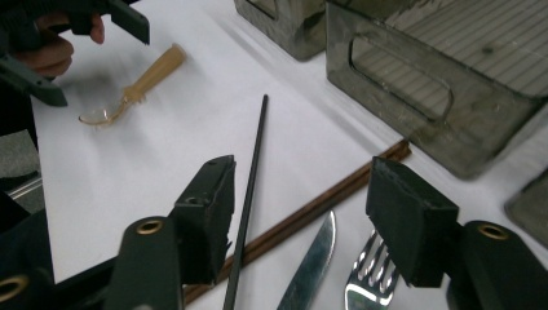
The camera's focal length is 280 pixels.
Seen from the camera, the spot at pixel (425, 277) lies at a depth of 3.0 inches.
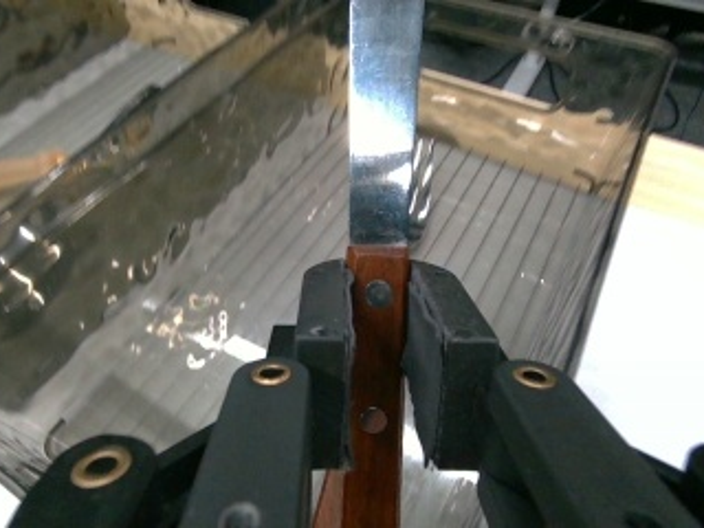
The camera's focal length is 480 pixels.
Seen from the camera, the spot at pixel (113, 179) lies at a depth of 7.1 inches.
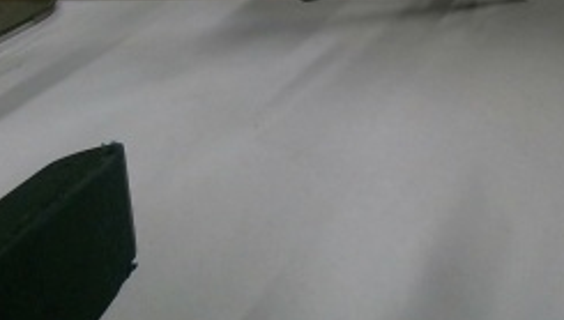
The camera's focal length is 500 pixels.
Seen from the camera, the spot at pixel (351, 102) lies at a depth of 7.3 inches.
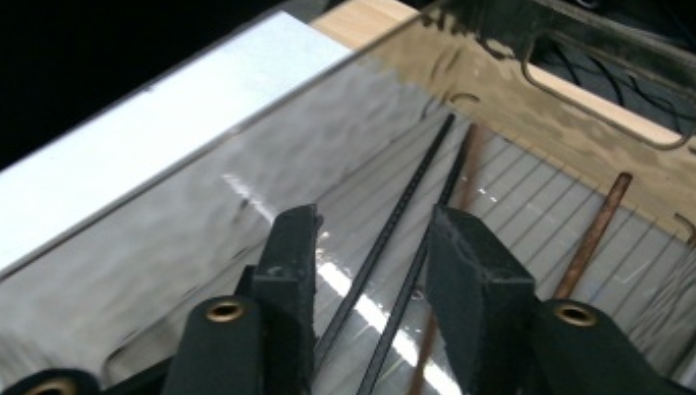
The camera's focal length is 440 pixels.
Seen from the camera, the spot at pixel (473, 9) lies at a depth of 9.2 inches.
